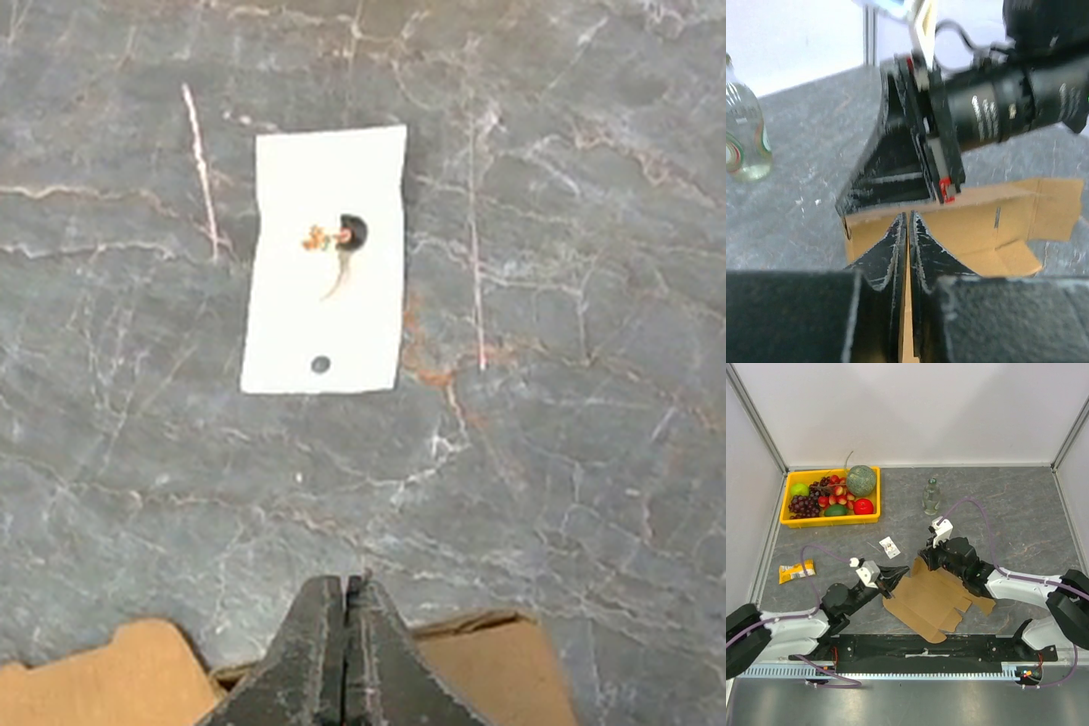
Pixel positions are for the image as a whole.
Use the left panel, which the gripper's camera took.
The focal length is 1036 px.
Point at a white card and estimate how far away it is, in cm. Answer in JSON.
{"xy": [329, 259], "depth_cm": 29.5}
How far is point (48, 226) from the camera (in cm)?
32.7
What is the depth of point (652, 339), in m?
0.269
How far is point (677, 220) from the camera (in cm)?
27.8
